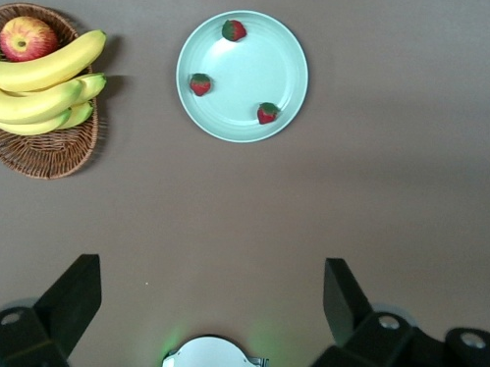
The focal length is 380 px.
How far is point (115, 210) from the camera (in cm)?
66.9
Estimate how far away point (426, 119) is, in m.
0.591
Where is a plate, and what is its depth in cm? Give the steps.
Location: (254, 70)
Opposite edges: (177, 76), (307, 76)
Size in the image = 307 - 177 = 130 px
True size ≈ 19.8 cm
Distance from the camera = focal length * true size / size in the image = 380 * 19.8 / 130 = 57.9 cm
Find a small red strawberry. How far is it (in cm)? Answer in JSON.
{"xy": [267, 111], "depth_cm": 58.0}
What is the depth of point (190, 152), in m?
0.634
